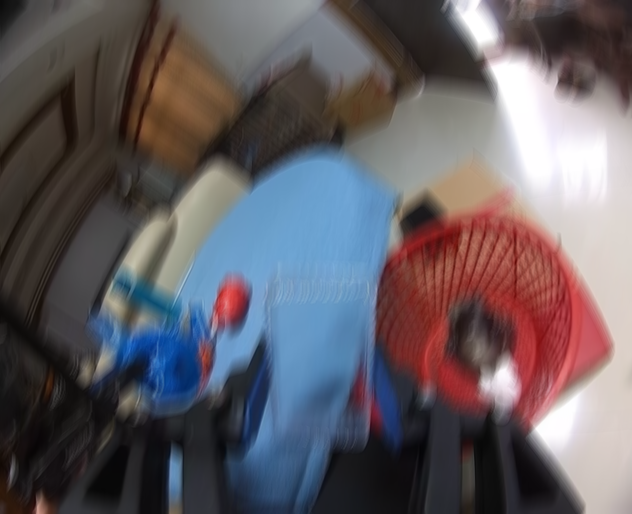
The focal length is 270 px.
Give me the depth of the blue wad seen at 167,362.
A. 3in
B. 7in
B
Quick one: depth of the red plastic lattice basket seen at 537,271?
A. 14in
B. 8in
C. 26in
B
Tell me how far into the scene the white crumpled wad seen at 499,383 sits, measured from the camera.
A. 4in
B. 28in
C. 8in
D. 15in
C
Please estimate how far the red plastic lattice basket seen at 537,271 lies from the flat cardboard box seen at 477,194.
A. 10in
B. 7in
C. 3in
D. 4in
A
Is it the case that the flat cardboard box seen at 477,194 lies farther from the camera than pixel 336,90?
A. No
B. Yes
A
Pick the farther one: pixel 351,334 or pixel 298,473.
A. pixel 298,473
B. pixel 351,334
A
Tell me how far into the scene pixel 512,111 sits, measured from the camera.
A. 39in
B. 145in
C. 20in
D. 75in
A
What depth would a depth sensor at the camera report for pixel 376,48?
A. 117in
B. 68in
B
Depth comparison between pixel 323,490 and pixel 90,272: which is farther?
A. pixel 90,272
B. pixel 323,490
A
